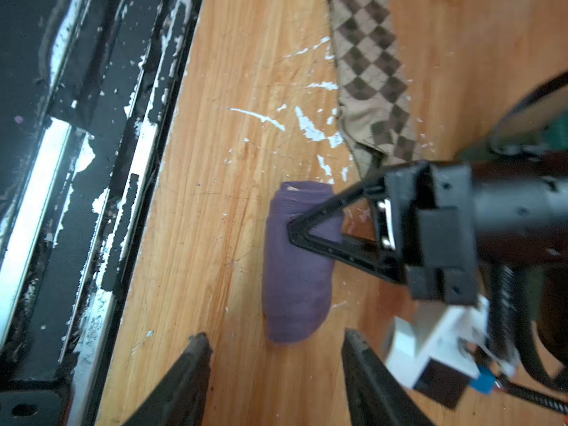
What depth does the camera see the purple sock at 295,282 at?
around 0.165 m
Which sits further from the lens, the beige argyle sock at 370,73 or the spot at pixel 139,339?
the beige argyle sock at 370,73
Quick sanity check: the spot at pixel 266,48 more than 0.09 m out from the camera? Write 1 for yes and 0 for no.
1
